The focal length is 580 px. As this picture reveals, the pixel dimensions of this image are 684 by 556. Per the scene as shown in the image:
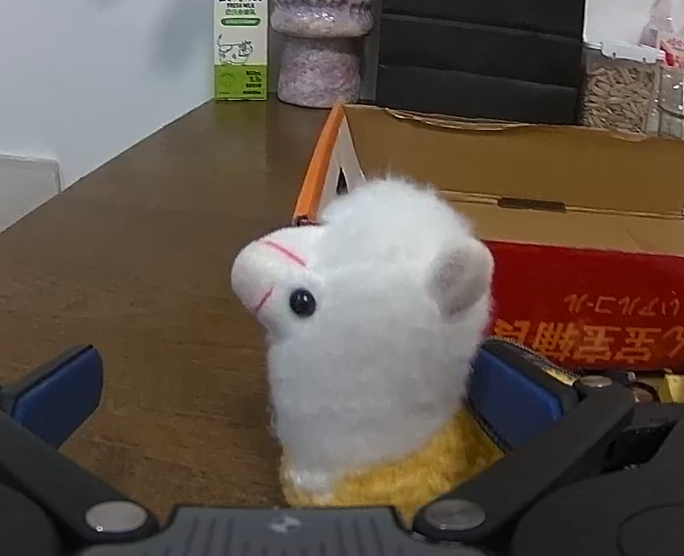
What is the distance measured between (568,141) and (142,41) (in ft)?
2.265

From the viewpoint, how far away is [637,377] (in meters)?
0.258

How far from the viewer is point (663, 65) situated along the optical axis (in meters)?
0.650

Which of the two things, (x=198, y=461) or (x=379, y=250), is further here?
(x=198, y=461)

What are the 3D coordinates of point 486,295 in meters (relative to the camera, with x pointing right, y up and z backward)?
(0.034, -0.005, -0.134)

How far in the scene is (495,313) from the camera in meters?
0.242

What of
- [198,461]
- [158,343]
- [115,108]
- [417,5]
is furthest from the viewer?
[115,108]

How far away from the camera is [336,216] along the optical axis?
138mm

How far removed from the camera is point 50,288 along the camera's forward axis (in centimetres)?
31.0

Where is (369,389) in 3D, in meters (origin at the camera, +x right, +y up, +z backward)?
(0.007, -0.027, -0.136)

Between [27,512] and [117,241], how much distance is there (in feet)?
1.101

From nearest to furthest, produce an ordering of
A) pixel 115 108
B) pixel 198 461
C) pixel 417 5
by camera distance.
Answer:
pixel 198 461 < pixel 417 5 < pixel 115 108

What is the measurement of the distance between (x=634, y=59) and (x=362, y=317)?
26.31 inches

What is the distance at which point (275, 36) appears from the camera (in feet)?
2.372

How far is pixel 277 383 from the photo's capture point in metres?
0.145

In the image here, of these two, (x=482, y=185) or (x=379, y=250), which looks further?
(x=482, y=185)

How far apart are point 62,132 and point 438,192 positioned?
2.511 feet

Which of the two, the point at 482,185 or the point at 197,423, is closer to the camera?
the point at 197,423

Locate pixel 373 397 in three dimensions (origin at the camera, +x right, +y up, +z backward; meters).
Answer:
(0.008, -0.029, -0.137)

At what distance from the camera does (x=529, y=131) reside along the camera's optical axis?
1.392 feet

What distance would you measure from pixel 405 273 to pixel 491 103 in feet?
2.008

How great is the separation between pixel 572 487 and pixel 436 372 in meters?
0.071

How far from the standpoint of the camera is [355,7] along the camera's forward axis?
25.93 inches
